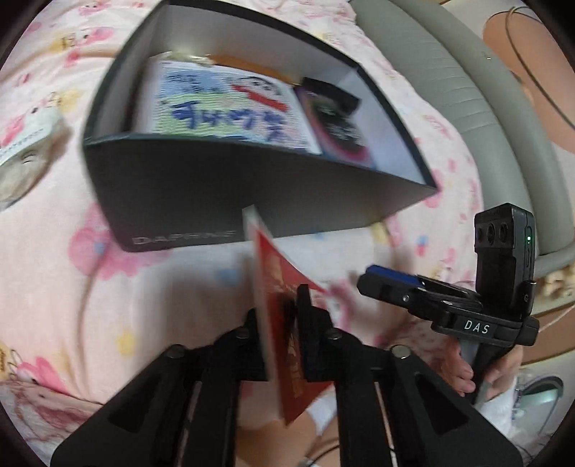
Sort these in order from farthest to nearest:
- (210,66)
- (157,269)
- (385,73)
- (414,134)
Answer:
(385,73) → (414,134) → (210,66) → (157,269)

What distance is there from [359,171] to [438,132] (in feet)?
1.451

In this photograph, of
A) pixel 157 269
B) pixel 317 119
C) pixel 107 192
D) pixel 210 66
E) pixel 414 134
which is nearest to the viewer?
pixel 107 192

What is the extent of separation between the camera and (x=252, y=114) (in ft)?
0.574

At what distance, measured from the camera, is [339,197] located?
0.465 ft

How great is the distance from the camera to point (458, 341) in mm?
129

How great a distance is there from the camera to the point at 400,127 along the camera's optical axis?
231 millimetres

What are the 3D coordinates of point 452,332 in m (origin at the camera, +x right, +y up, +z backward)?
(0.100, -0.058, -0.094)

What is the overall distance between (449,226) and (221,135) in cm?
38.0

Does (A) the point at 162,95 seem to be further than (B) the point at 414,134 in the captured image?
No

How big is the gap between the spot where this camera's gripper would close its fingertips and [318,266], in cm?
8.9

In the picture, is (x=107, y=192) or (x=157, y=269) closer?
(x=107, y=192)

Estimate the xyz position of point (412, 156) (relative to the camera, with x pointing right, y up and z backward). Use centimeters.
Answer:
(15.4, 9.6, -22.6)

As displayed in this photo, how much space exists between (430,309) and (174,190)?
15.6 cm

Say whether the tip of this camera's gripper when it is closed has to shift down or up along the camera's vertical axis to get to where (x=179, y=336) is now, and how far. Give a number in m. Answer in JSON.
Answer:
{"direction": "down", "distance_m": 0.031}

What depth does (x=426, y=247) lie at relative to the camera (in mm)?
302

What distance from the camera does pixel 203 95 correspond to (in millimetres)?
154

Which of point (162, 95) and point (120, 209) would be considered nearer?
point (120, 209)

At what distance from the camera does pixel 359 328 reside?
0.728ft

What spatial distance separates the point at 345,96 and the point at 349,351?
12.10 inches

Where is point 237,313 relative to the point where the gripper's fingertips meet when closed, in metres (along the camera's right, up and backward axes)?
(-0.035, -0.022, -0.020)

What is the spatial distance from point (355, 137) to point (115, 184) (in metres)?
0.283

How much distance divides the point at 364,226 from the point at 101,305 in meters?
0.284

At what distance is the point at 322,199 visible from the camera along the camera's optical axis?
0.452 feet

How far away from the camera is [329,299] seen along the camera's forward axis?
0.677 ft

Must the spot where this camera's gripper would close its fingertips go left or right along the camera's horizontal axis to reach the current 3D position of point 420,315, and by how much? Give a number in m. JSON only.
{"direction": "right", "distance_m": 0.091}

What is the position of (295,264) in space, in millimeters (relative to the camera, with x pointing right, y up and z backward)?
(9, -26, -197)
